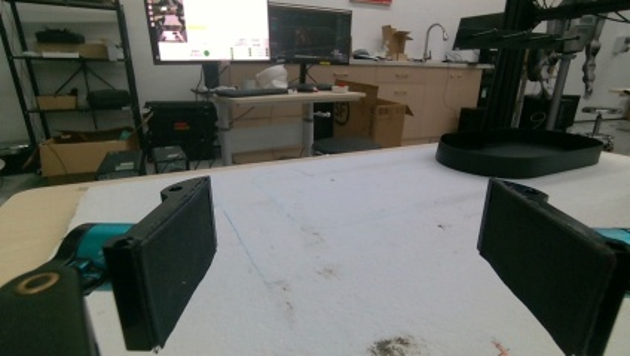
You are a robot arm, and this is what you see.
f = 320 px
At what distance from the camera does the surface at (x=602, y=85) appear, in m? approx. 3.198 m
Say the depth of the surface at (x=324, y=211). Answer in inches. approx. 13.7 in
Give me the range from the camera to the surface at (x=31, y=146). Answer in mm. approx. 2368 mm
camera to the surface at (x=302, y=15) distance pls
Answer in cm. approx. 181.5 cm
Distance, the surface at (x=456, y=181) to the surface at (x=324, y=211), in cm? approx. 22.4 cm
